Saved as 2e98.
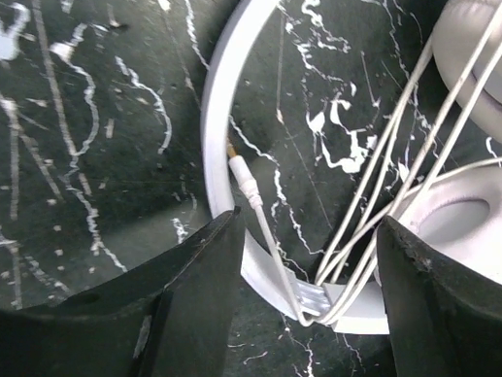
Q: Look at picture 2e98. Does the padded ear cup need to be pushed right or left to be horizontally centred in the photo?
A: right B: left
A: B: left
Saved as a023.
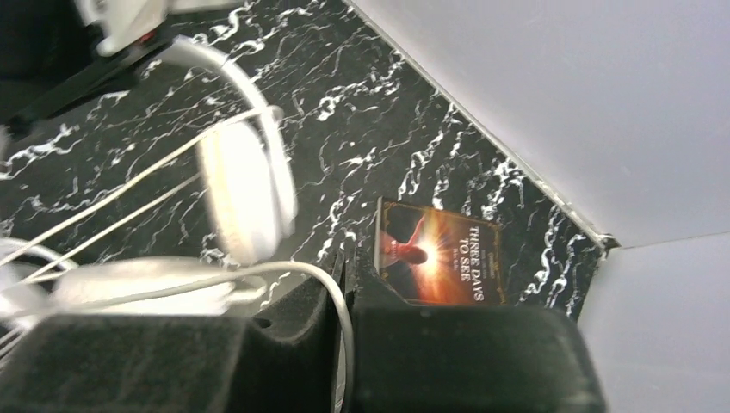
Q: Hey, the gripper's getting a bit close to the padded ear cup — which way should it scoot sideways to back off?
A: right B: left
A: A: right
